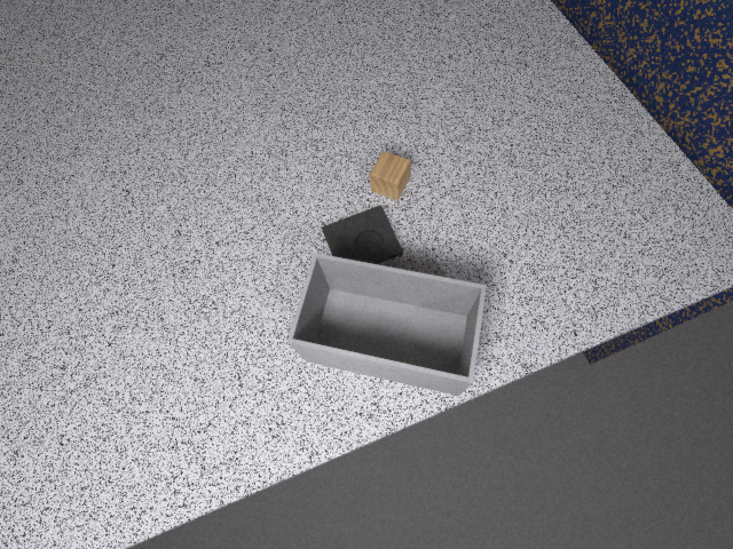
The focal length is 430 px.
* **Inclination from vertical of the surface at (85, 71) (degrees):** 90
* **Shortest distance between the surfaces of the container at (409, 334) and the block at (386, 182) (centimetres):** 10.8
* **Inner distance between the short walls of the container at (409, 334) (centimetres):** 13.3
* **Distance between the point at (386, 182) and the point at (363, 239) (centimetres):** 6.2
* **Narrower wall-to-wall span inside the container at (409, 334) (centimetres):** 6.9
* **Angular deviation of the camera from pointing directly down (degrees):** 23
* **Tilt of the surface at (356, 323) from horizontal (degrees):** 0
